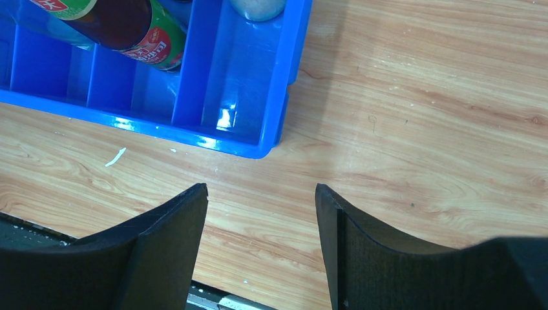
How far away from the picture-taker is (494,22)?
0.248 metres

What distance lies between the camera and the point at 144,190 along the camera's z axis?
31.3 cm

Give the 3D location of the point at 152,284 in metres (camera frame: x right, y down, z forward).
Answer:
(-0.035, 0.039, 0.082)

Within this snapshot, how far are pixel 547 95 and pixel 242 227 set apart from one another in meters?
0.312

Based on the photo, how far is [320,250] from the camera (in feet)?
0.947

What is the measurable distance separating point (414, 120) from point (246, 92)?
16.7 centimetres

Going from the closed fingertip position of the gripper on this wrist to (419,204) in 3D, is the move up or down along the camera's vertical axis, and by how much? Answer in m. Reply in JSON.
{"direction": "down", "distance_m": 0.030}

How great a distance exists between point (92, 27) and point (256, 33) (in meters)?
0.149

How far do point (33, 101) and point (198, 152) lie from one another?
144mm

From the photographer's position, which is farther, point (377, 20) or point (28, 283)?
point (377, 20)

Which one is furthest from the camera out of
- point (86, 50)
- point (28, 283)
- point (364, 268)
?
point (86, 50)

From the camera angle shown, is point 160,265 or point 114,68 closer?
point 160,265

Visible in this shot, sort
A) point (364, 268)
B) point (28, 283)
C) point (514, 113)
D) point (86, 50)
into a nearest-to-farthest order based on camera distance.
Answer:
1. point (28, 283)
2. point (364, 268)
3. point (514, 113)
4. point (86, 50)

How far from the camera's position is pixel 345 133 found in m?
0.275

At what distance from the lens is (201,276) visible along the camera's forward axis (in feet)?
1.020

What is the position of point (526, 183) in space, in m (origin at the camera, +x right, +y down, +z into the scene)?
(0.236, 0.028, 0.254)

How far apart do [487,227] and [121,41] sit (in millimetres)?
354

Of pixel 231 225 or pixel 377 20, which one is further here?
pixel 231 225

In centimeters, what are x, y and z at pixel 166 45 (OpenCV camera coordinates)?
(-8.9, -9.1, 23.4)

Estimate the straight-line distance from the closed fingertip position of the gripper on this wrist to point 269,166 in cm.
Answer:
14.1

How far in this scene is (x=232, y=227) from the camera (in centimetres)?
30.1

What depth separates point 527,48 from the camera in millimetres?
246

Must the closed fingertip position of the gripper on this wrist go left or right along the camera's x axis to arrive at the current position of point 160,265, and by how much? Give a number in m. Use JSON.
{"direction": "left", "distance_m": 0.029}

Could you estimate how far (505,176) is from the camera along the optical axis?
257 millimetres

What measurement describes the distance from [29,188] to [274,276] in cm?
31.5

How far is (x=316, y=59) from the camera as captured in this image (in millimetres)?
274

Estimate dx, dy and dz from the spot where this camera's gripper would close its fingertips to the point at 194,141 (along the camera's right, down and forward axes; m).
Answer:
(-0.052, -0.029, 0.059)
